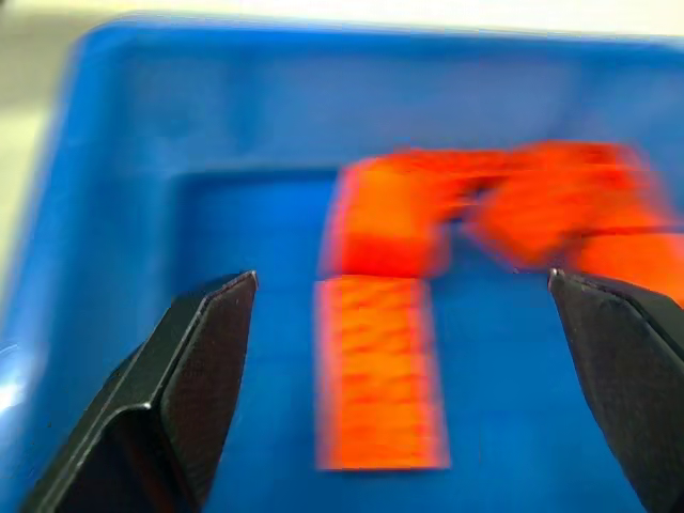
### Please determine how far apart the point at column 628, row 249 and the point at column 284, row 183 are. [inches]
The distance is about 5.6 in.

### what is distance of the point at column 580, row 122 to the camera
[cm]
That's 19.5 cm.

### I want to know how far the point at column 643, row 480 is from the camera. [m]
Estimated at 0.068 m.

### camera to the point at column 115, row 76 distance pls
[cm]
I'd say 13.6 cm.

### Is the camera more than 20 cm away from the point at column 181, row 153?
no

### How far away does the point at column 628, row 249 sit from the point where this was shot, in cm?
Maybe 16.3 cm.

